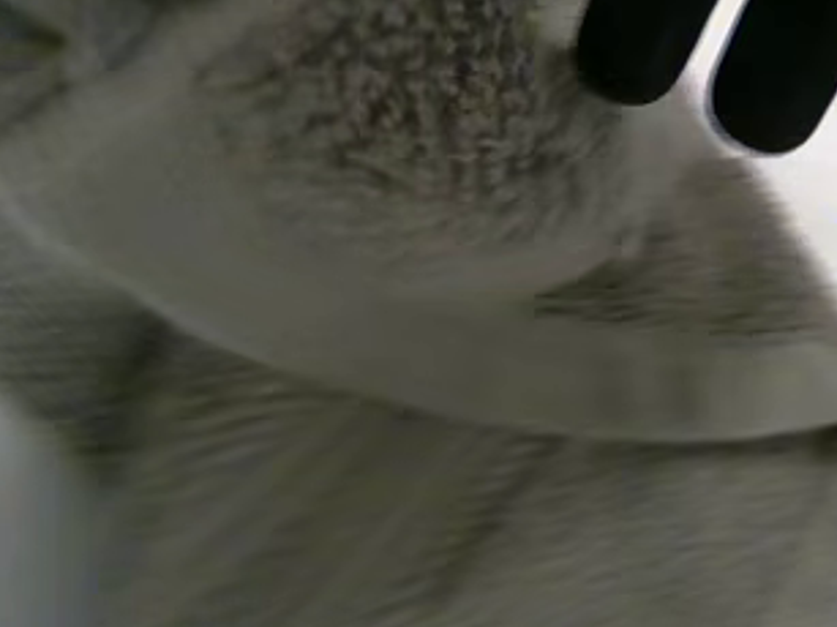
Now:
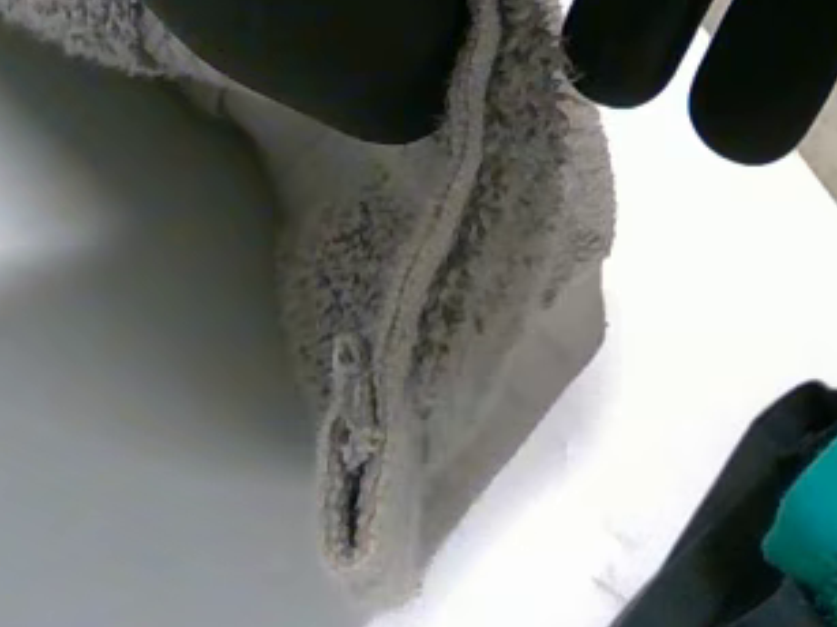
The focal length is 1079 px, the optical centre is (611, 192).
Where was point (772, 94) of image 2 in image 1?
moved
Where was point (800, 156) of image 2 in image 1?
out of view
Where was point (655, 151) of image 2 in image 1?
out of view
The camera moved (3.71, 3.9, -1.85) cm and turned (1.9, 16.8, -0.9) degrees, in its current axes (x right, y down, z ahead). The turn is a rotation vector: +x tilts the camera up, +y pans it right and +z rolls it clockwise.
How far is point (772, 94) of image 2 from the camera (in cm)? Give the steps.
Same point in image 1: it moved, so can't triangulate
Estimated depth ≈ 13.5 cm
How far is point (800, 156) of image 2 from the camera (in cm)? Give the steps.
Same point in image 1: out of view, so can't triangulate
Estimated depth ≈ 62.4 cm
